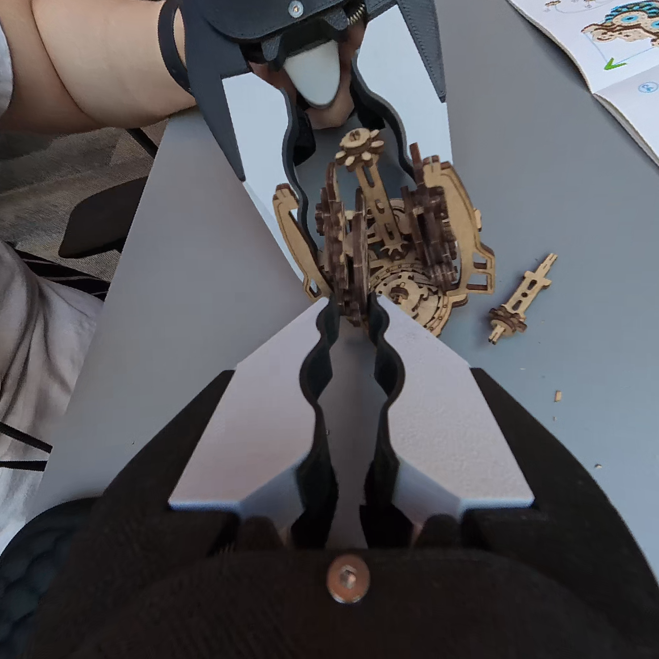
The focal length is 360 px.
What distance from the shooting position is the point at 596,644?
0.04 meters

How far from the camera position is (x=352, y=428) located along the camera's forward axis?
0.16 m

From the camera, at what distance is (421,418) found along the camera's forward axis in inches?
3.11

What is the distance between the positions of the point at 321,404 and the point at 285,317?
55mm

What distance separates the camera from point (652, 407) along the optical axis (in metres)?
0.13

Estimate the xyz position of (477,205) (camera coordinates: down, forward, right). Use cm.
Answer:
(-6.6, 18.4, 7.8)

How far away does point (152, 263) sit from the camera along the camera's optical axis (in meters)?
0.26

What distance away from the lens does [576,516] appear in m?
0.06

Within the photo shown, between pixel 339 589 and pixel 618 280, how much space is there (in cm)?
16.5

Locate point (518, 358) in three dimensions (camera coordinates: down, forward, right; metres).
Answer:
(0.013, 0.149, 0.081)

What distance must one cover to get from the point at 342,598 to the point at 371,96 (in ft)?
0.56

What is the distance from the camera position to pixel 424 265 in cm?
14.1

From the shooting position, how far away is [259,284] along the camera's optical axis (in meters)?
0.22

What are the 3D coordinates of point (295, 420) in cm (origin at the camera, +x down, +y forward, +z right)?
(2.0, 8.1, -0.7)

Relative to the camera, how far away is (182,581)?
5.2 centimetres

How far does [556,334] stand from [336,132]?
0.19 meters

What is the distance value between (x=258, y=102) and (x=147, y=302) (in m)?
0.15

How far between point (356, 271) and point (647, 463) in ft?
0.41
